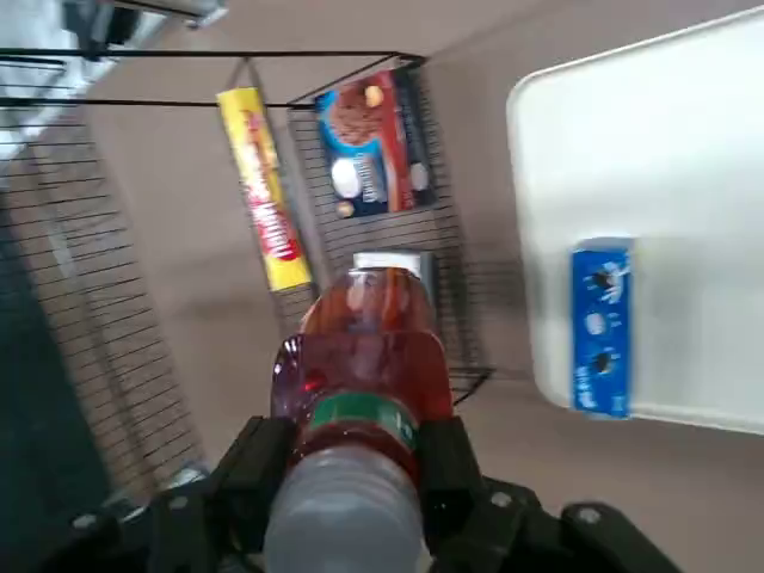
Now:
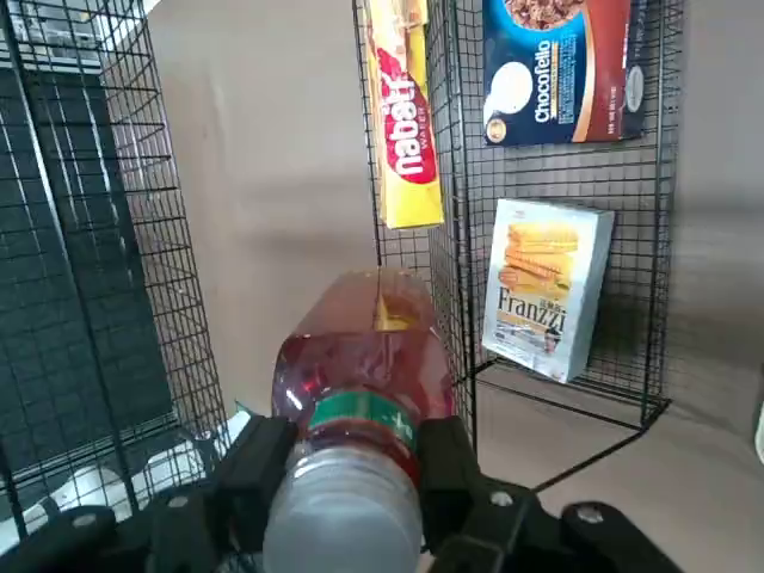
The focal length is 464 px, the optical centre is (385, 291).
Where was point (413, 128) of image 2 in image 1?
[278, 229]
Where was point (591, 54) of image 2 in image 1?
[387, 159]
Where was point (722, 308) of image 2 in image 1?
[502, 302]
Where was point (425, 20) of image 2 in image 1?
[275, 165]
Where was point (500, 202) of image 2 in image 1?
[355, 255]
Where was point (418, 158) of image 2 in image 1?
[285, 246]
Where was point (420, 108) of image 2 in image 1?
[281, 216]
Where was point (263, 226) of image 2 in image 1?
[181, 297]
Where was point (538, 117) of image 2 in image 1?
[365, 199]
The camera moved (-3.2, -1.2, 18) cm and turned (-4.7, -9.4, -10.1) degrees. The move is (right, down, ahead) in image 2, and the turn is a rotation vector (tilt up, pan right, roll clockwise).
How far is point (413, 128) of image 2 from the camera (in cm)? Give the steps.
In image 1: (278, 229)
Lens distortion: small
Corrected for the turn = (278, 229) rotated by (4.7, 9.4, 10.1) degrees = (370, 181)
Parallax in y = 181 - 128 = 53 px
Pixels from centre = 181 - 291 = -110 px
Depth = (focal length · move down - pixels from centre · move ahead) / parallax = (464 · (-1.2) - (-110) · 18) / 53 = (-556.8 - (-1980)) / 53 = 1423.2 / 53 = 26.9 cm
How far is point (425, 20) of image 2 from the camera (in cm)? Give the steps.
In image 1: (275, 165)
Lens distortion: small
Corrected for the turn = (275, 165) rotated by (4.7, 9.4, 10.1) degrees = (378, 115)
Parallax in y = 115 - 20 = 95 px
Pixels from centre = 115 - 291 = -176 px
Depth = (focal length · move down - pixels from centre · move ahead) / parallax = (464 · (-1.2) - (-176) · 18) / 95 = (-556.8 - (-3168)) / 95 = 2611.2 / 95 = 27.5 cm
